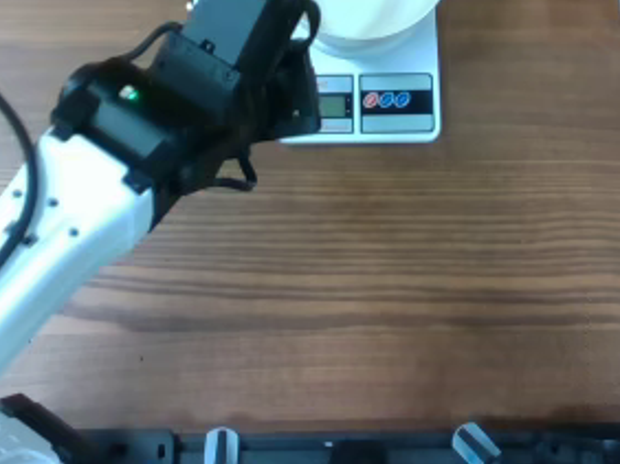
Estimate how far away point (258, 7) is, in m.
0.546
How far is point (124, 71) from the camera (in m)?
0.528
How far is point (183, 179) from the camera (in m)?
0.518
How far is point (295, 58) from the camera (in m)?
0.674
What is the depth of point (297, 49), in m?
0.672
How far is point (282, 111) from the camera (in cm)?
68.1
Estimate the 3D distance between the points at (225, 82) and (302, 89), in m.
0.126
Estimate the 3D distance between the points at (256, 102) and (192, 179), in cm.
11.8
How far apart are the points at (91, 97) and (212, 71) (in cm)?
7.4
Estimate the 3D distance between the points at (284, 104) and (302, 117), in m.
0.015
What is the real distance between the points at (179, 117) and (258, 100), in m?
0.124
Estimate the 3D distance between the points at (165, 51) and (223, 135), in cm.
6.1
